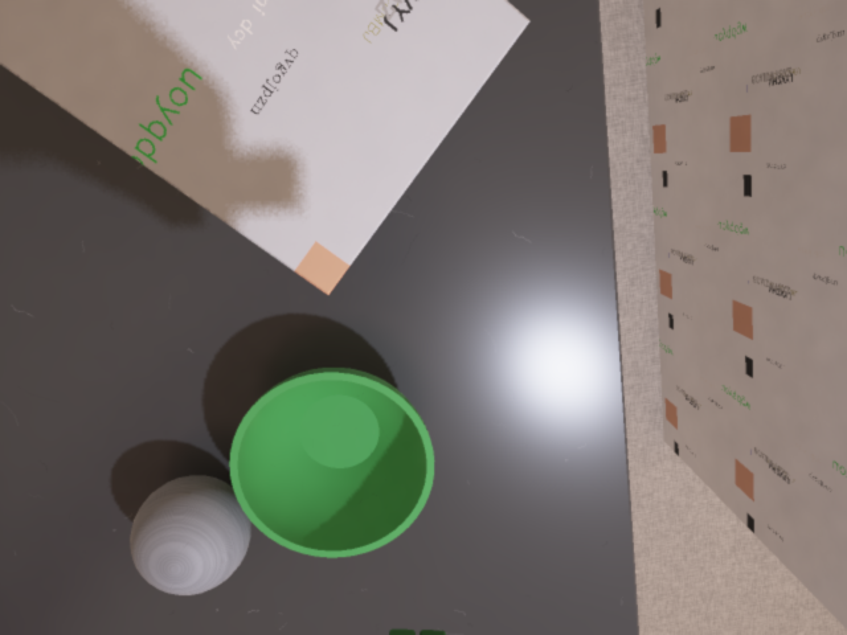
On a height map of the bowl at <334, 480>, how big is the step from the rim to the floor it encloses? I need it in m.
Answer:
0.040m
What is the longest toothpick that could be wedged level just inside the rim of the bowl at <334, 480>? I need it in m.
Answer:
0.088m
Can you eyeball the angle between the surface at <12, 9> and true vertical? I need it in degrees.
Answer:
90 degrees
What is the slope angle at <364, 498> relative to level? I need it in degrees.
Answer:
52 degrees
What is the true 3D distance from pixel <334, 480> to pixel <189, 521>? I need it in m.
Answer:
0.075m
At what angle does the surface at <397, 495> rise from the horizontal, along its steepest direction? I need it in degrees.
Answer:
64 degrees
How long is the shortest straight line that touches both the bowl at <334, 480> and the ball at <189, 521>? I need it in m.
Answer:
0.010m
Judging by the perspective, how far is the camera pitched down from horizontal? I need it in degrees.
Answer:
75 degrees
